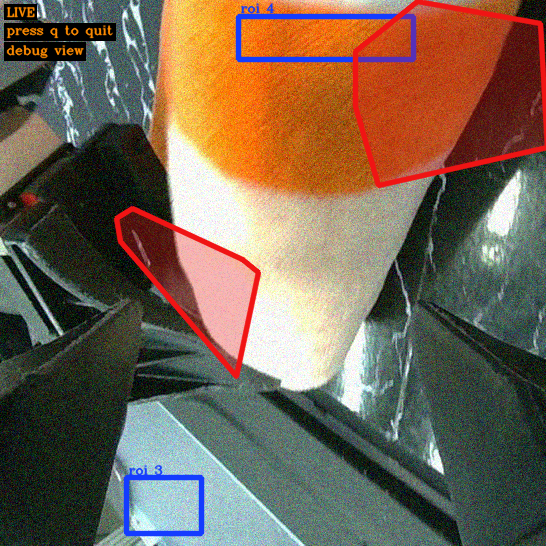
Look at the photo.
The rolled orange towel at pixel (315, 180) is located 4.2 centimeters from the end effector's fingertips.
